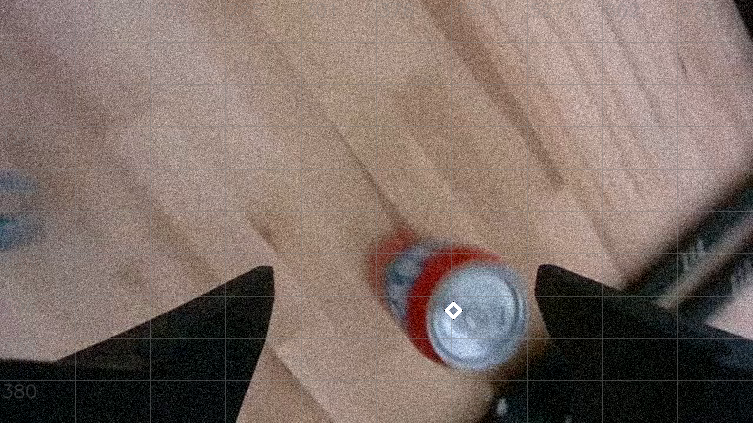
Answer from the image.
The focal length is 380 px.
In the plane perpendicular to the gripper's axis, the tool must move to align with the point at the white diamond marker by 2.8 centimetres to the right and 5.2 centimetres down.
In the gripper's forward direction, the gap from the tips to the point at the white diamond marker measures 5.9 centimetres.
